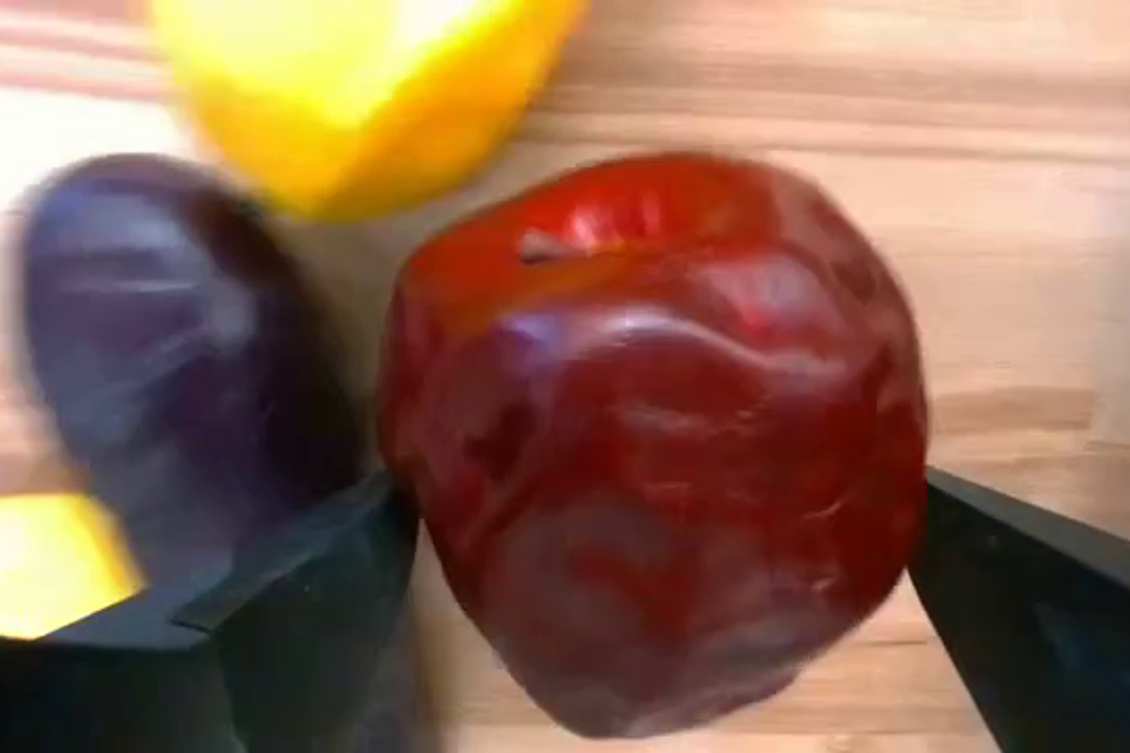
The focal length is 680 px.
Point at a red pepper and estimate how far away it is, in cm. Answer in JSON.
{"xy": [656, 417], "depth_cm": 7.5}
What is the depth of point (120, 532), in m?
0.104
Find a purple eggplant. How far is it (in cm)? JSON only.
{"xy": [189, 388], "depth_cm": 9.7}
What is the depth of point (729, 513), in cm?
7.9
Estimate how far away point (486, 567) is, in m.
0.087
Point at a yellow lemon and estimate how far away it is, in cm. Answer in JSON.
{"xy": [356, 97], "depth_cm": 8.0}
